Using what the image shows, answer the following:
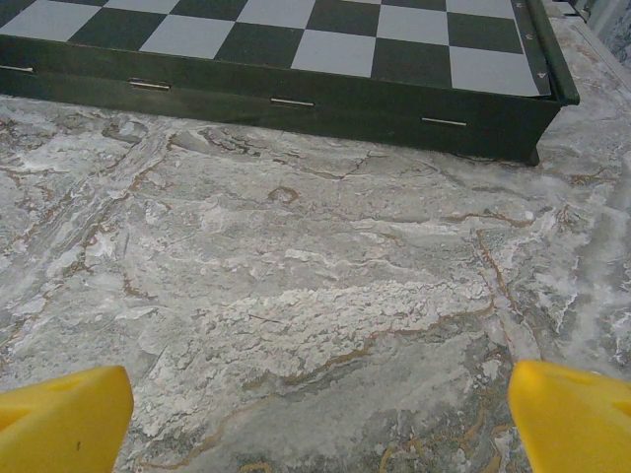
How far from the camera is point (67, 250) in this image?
172 mm

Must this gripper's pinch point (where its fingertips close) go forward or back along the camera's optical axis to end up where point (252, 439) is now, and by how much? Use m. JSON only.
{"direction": "forward", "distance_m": 0.038}

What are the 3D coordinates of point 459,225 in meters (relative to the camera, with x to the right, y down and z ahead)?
(0.070, -0.006, 0.188)

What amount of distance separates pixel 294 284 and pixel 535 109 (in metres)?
0.144

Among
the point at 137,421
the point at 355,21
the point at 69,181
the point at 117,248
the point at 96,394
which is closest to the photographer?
the point at 96,394

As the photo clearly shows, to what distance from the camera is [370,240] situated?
181 millimetres

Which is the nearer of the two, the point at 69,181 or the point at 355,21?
the point at 69,181

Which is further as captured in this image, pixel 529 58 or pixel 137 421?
pixel 529 58

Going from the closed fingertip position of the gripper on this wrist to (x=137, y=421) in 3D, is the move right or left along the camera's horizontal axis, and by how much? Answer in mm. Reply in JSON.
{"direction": "left", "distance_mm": 63}

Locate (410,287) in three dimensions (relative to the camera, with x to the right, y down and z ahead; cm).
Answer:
(4.1, 2.2, 16.7)

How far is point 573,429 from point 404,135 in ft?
0.547

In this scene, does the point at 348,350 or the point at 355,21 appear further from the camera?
the point at 355,21

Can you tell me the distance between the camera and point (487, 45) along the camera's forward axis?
0.210 metres

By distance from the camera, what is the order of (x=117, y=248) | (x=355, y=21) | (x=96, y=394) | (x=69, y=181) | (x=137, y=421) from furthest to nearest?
(x=355, y=21) > (x=69, y=181) > (x=117, y=248) > (x=137, y=421) > (x=96, y=394)

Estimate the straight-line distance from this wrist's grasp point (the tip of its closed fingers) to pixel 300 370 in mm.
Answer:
54

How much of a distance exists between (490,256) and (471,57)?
107mm

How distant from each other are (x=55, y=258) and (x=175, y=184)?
0.063m

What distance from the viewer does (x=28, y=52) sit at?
206 millimetres

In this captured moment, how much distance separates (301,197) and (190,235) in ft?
0.185

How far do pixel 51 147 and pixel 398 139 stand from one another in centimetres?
19.2

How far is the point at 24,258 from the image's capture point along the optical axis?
169mm

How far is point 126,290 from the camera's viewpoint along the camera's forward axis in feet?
0.531

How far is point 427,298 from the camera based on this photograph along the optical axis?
165 millimetres

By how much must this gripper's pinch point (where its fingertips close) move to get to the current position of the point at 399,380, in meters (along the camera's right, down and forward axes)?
(0.030, 0.019, 0.051)

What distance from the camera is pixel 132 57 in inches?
7.78

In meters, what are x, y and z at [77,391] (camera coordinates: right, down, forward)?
(-0.048, 0.031, 0.077)

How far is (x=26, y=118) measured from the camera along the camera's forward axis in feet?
0.730
